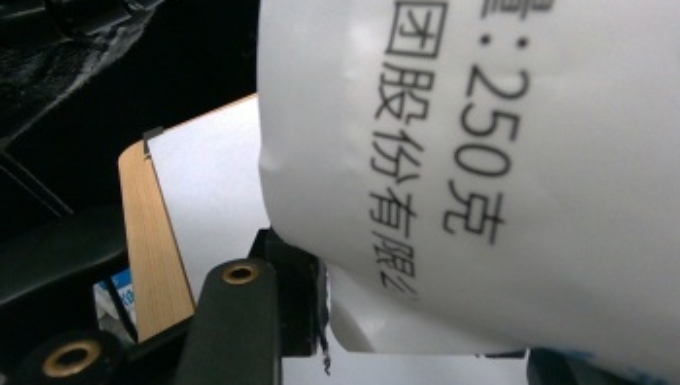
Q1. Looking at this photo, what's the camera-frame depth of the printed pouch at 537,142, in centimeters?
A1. I'd estimate 4.9 cm.

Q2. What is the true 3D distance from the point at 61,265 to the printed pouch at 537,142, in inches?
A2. It's about 15.7 in.

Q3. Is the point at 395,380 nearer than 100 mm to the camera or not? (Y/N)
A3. N

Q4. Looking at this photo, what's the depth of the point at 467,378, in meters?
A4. Its depth is about 0.172 m.

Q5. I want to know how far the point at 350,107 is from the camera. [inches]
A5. The point at 350,107 sits about 2.4 in away.

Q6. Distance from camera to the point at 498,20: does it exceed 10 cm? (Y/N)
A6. N

